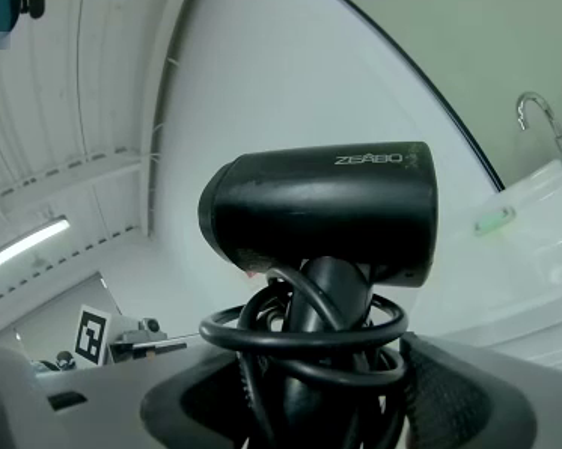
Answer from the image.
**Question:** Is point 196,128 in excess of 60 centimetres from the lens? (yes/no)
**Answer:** yes

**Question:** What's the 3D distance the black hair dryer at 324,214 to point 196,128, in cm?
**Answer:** around 170.2 centimetres

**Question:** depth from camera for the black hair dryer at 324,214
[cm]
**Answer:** around 9.8 centimetres

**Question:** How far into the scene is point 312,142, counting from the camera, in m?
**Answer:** around 0.921 metres

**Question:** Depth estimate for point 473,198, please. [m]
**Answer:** around 0.551 metres

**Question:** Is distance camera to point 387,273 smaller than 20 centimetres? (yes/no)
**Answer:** yes

